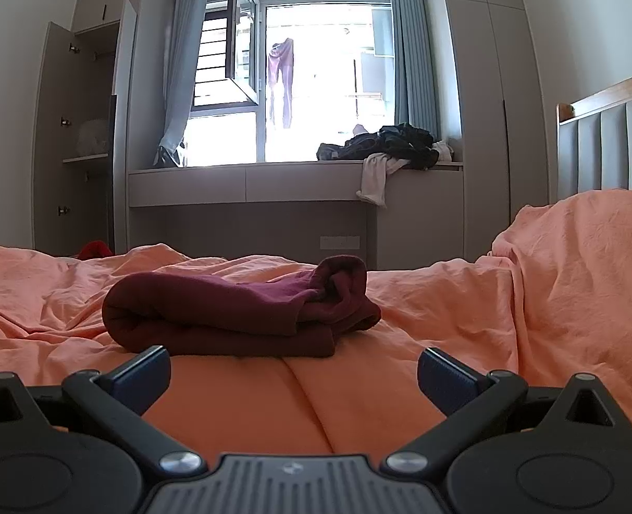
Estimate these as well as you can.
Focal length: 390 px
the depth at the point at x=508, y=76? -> In camera coordinates, the point at x=508, y=76 has a depth of 1.84 m.
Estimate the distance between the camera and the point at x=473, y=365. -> From the lens, the point at x=473, y=365 is about 0.35 m away.
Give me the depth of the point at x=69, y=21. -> The camera sees the point at x=69, y=21 at a depth of 1.82 m.
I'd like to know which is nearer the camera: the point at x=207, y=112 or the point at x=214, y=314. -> Weighing the point at x=207, y=112 against the point at x=214, y=314 for camera distance, the nearer is the point at x=214, y=314.
